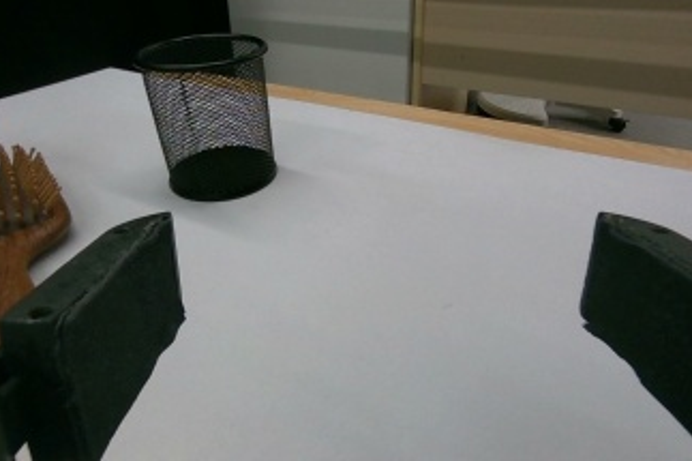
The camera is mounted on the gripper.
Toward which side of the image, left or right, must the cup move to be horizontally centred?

right

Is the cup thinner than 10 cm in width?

yes

